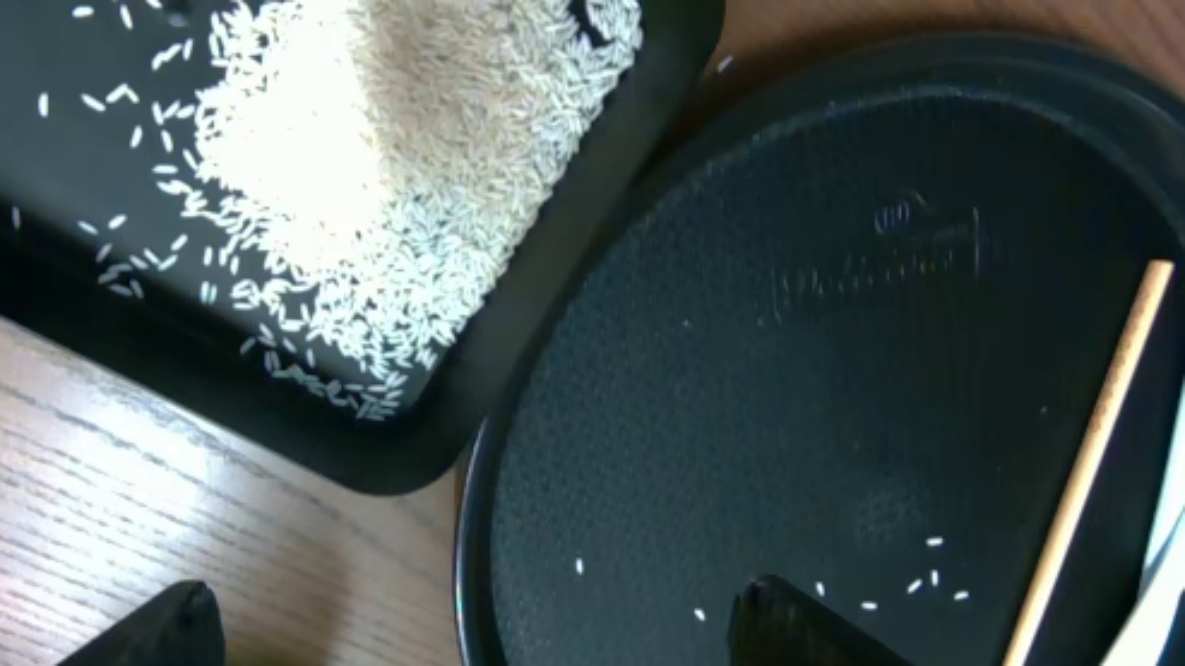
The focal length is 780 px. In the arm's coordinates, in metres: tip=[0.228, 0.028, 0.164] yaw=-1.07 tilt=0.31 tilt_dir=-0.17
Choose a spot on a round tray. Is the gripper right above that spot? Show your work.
Round tray: pixel (859, 366)
Where the gripper would land: (372, 335)
Error right in the image ~ 0.184 m
Error up in the image ~ -0.016 m
Image right, in the arm's axes = (cos(yaw), sin(yaw)) = (cos(-1.07), sin(-1.07)) = (0.480, -0.877)
Image up, in the arm's axes = (-sin(yaw), cos(yaw)) = (0.877, 0.480)
Move = error right * image right + error up * image up = 0.184 * (0.480, -0.877) + (-0.016) * (0.877, 0.480) = (0.074, -0.169) m
New position = tip + move = (0.228, 0.028) + (0.074, -0.169) = (0.302, -0.141) m
Distance to move = sqrt(0.074**2 + (-0.169)**2) = 0.184 m
Lined up (within 0.02 m)? 0.184 >= 0.02, so no
